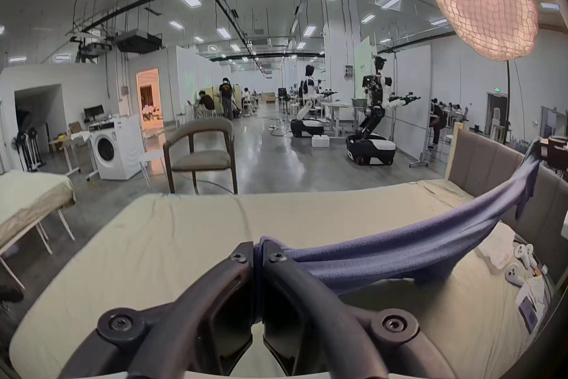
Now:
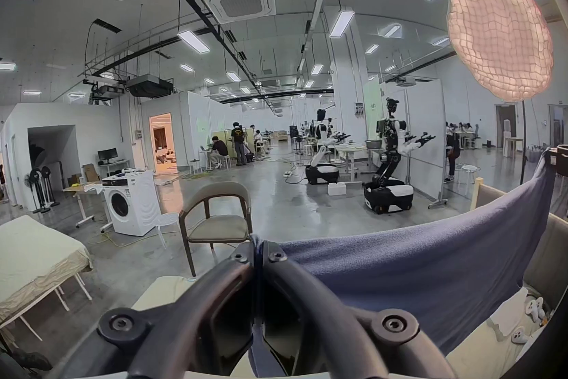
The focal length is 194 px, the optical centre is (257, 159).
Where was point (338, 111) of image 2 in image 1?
[328, 72]
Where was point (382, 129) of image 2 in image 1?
[368, 84]
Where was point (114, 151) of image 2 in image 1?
[100, 108]
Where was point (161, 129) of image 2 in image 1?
[148, 87]
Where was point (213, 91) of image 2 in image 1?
[202, 49]
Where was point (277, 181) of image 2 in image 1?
[262, 133]
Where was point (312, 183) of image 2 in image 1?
[296, 136]
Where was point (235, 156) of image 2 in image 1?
[221, 112]
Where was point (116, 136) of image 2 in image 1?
[102, 93]
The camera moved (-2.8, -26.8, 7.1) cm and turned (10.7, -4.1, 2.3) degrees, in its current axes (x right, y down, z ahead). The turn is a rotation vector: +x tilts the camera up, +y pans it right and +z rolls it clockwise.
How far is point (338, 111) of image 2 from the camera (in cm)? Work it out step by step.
Same point in image 1: (328, 72)
Lens distortion: too large to triangulate
Depth ≈ 559.9 cm
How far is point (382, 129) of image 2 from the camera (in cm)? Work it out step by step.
Same point in image 1: (368, 84)
Lens distortion: too large to triangulate
Depth ≈ 228.0 cm
